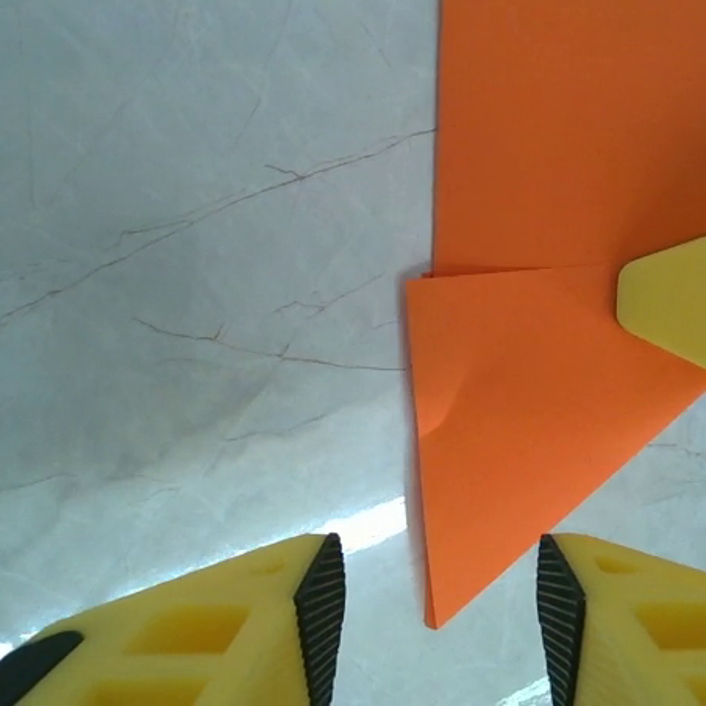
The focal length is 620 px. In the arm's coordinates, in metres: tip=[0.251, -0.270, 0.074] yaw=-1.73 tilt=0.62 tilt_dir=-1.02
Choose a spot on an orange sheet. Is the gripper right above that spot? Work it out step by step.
Orange sheet: at (639, 105)
Where the gripper would land: (320, 470)
Offset right in the image ≈ 0.093 m
Offset up in the image ≈ 0.094 m
Image right, in the arm's axes = (cos(yaw), sin(yaw)) = (cos(-1.73), sin(-1.73)) = (-0.159, -0.987)
Image up, in the arm's axes = (-sin(yaw), cos(yaw)) = (0.987, -0.159)
Move = offset right × image right + offset up × image up = 0.093 × (-0.159, -0.987) + 0.094 × (0.987, -0.159) = (0.078, -0.107) m
Goal = tip + move = (0.251, -0.270) + (0.078, -0.107) = (0.329, -0.377) m
Distance to move = √(0.078² + (-0.107)²) = 0.132 m
Lined up (within 0.02 m)? 0.132 ≥ 0.02, so no
